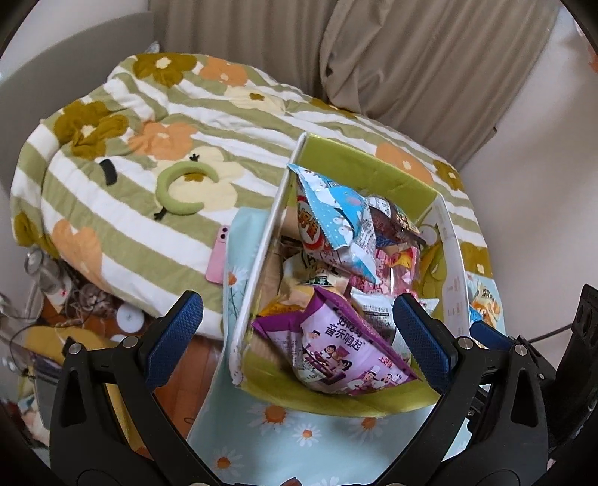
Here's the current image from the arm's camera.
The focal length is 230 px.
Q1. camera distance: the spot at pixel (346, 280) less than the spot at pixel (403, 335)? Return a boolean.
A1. False

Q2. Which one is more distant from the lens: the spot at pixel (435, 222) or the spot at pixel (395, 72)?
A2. The spot at pixel (395, 72).

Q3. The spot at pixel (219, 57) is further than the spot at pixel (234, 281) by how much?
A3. Approx. 716 mm.

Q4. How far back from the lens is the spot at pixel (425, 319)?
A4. Approx. 83 mm.

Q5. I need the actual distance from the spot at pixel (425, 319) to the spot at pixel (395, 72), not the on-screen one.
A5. Approx. 1246 mm.

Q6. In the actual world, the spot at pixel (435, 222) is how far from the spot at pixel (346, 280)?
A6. Approx. 199 mm.

